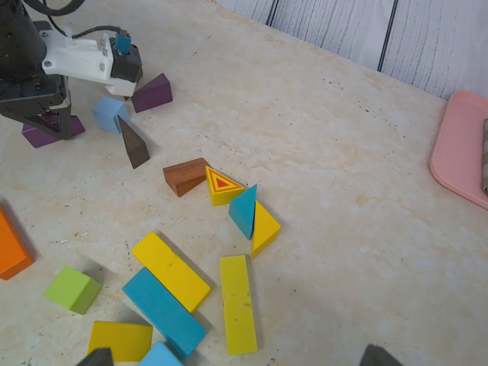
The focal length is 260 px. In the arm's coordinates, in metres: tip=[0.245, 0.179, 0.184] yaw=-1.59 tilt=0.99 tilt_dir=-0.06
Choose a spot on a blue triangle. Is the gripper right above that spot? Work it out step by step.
Blue triangle: pixel (157, 365)
Going straight down, the gripper lands at: (228, 361)
Gap right in the picture ≈ -0.059 m
Gap up in the picture ≈ -0.003 m
Picture right, in the arm's axes = (cos(yaw), sin(yaw)) = (cos(-1.59), sin(-1.59)) = (-0.019, -1.000)
Picture up, in the arm's axes = (-sin(yaw), cos(yaw)) = (1.000, -0.019)
Move = gap right × picture right + gap up × picture up = -0.059 × (-0.019, -1.000) + (-0.003) × (1.000, -0.019) = (-0.002, 0.059) m
Target = tip + move = (0.245, 0.179) + (-0.002, 0.059) = (0.243, 0.238) m
Length of the move = √((-0.002)² + 0.059²) = 0.059 m
Lined up (within 0.02 m)? 0.059 ≥ 0.02, so no
